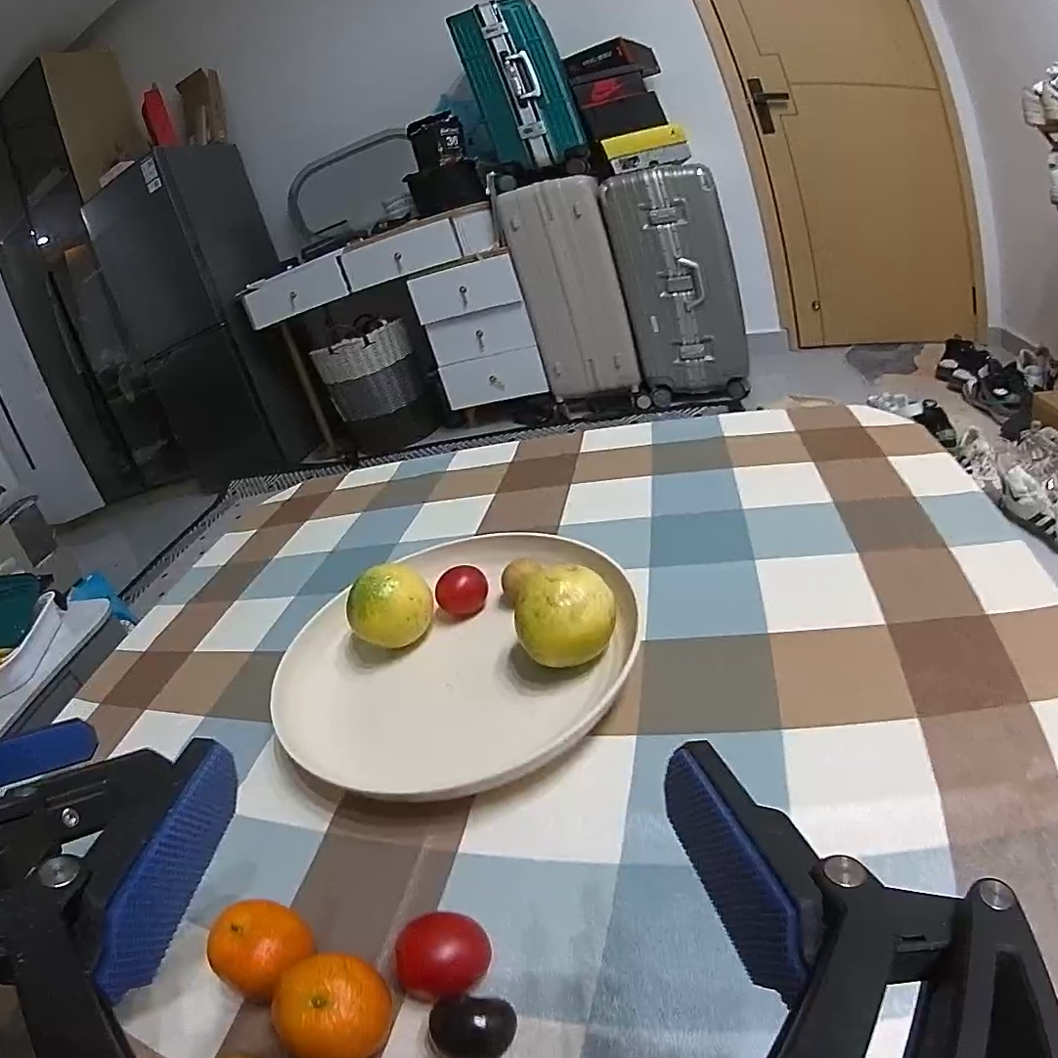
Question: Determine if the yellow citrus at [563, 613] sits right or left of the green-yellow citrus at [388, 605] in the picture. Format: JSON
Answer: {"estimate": "right"}

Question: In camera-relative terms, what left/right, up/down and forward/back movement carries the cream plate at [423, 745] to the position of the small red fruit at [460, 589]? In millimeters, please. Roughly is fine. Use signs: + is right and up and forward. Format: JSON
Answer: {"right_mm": 18, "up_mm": 75, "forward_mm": 66}

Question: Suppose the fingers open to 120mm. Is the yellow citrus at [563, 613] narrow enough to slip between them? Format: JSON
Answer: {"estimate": true}

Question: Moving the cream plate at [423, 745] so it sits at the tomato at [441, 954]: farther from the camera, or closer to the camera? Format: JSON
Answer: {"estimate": "closer"}

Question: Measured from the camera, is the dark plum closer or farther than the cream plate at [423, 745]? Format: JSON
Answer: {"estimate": "closer"}

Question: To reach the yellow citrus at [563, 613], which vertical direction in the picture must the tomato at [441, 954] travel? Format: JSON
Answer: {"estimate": "up"}

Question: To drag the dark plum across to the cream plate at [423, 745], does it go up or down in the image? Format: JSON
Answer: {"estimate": "up"}

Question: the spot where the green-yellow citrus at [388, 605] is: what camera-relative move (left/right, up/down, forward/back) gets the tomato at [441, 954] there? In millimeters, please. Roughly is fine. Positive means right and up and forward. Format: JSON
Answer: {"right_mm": -31, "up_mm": 108, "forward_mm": 159}

